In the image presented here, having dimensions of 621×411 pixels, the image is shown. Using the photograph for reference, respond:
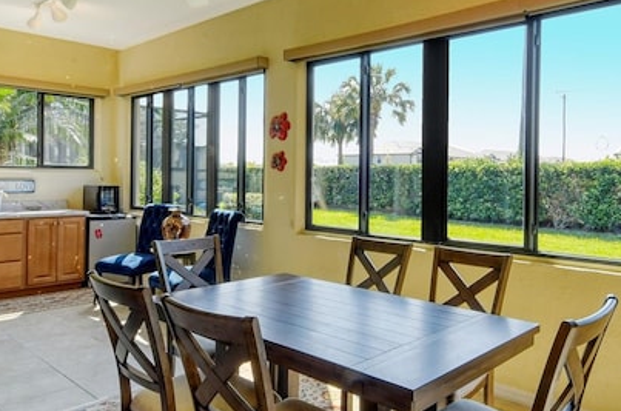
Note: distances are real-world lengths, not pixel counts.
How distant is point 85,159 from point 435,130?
4.85 m

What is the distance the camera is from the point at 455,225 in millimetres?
3530

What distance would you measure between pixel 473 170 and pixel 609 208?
0.85 metres

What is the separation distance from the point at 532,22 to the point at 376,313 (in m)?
2.02

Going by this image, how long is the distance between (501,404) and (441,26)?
233cm

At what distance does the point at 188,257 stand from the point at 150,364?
10.9ft

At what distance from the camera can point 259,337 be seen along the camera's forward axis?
4.91 ft

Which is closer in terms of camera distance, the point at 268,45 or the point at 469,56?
the point at 469,56

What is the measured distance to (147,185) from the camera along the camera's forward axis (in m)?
6.55

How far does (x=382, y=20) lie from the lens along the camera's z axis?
148 inches

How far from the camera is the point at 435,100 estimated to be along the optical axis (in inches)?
143

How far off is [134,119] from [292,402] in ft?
17.8

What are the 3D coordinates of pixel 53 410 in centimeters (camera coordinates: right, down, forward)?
(-141, 113, 307)

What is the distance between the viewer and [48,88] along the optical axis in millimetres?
6254

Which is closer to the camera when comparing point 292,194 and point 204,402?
point 204,402

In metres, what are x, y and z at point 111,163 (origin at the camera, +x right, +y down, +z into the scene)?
(-2.50, -0.53, 6.97)

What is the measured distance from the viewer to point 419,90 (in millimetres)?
3739

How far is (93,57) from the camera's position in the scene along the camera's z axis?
665 centimetres

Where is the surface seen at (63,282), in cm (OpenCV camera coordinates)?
(-267, 84, 605)

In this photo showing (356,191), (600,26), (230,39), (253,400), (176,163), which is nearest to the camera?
(253,400)

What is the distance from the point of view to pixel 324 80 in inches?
173

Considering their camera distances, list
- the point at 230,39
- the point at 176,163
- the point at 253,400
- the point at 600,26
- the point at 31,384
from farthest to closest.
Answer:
the point at 176,163
the point at 230,39
the point at 31,384
the point at 600,26
the point at 253,400

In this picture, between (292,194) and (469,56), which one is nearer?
(469,56)
